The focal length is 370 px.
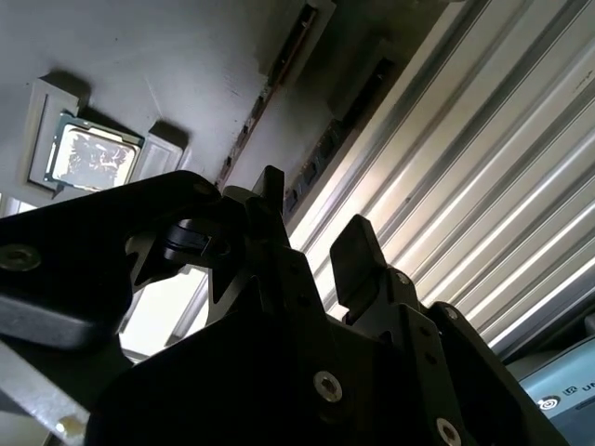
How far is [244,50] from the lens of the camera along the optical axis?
160 millimetres

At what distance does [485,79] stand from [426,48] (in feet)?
0.115

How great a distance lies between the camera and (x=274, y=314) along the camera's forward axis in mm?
80

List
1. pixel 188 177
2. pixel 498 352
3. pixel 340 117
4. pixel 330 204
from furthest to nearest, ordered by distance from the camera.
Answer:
pixel 498 352 → pixel 330 204 → pixel 340 117 → pixel 188 177

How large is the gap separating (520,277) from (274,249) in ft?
0.722

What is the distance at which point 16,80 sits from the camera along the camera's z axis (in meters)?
0.160

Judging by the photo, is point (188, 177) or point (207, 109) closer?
point (188, 177)

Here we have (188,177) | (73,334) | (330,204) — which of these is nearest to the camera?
(73,334)

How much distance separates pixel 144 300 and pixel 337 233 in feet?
0.436

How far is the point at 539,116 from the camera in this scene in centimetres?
18.8

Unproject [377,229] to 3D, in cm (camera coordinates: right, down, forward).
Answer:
(4.9, 0.4, 22.0)

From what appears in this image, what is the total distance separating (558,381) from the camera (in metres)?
0.249

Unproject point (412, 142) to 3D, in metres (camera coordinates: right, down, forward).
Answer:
(0.060, -0.042, 0.192)

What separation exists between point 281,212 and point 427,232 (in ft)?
0.432

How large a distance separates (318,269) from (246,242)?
13.5 centimetres

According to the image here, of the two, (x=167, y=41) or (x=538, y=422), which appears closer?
(x=538, y=422)

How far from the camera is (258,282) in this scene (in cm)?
8.8

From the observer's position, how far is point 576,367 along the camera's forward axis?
0.797 feet

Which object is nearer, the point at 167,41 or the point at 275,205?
the point at 275,205

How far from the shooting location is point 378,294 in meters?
0.114

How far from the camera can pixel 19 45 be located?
0.502 feet

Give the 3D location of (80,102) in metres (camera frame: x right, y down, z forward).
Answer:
(-0.094, -0.052, 0.159)

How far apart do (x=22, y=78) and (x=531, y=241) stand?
288mm
